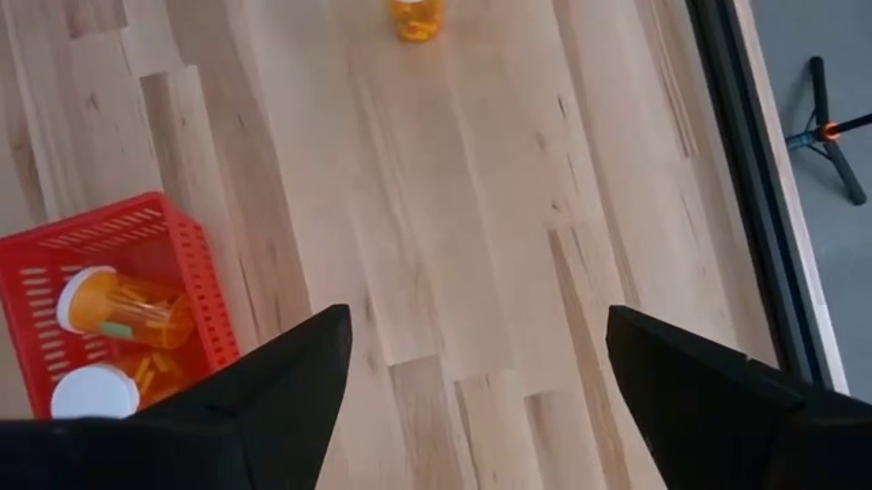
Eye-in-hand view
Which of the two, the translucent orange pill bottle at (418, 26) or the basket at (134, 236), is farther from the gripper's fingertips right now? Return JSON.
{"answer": "basket"}
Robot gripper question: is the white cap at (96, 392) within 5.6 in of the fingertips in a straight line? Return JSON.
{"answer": false}
